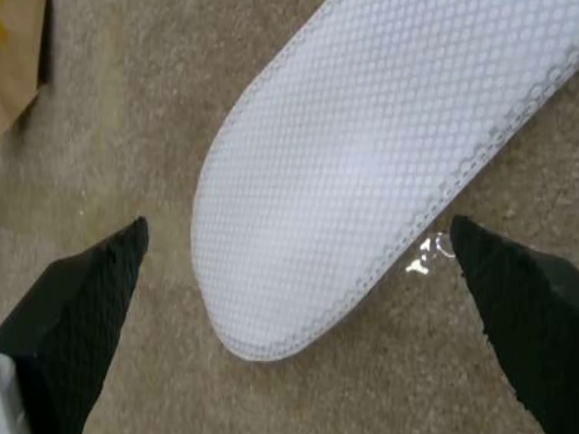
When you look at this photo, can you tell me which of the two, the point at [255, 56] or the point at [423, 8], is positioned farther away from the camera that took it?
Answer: the point at [255, 56]
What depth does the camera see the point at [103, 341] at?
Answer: 9.1 cm
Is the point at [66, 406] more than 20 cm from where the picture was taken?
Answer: no
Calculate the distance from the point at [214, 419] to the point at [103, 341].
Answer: 15.4 cm
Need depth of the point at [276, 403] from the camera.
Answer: 20.7 cm
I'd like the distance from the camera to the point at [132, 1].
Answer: 28.8 cm
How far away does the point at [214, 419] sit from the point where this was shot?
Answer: 22.8 cm
